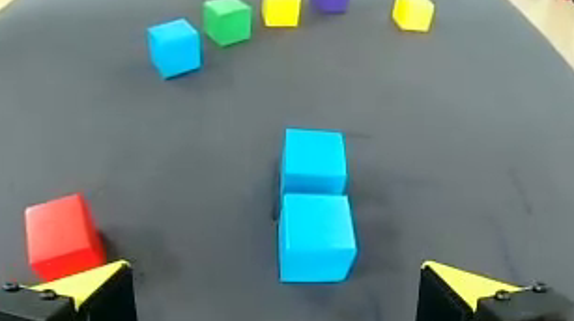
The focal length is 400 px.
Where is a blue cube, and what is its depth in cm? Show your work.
Location: (318, 245)
Edges: (279, 238), (354, 238)
Span in the image = 354 − 279 = 75 px
Real span ≈ 3.1 cm
Distance = focal length × real span / span in the image = 400 × 3.1 / 75 = 16.5 cm
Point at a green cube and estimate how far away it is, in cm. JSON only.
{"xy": [227, 13], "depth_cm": 30.7}
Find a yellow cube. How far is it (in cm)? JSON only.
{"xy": [414, 12], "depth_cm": 37.2}
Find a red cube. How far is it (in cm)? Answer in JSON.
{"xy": [64, 245], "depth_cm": 13.8}
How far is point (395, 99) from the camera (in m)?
0.289
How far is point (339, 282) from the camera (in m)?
0.174
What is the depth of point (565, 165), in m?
0.252
